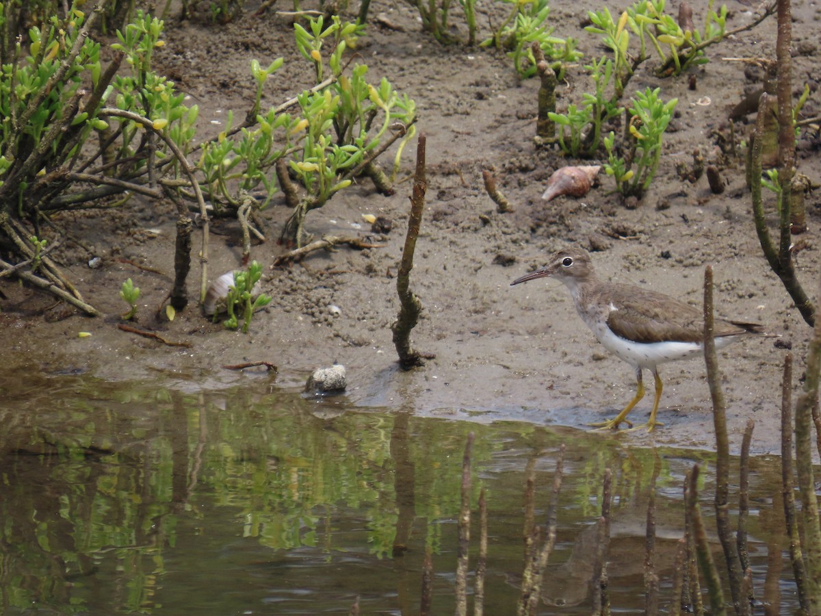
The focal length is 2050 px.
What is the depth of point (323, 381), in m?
14.125
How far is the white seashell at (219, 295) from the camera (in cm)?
1545.3
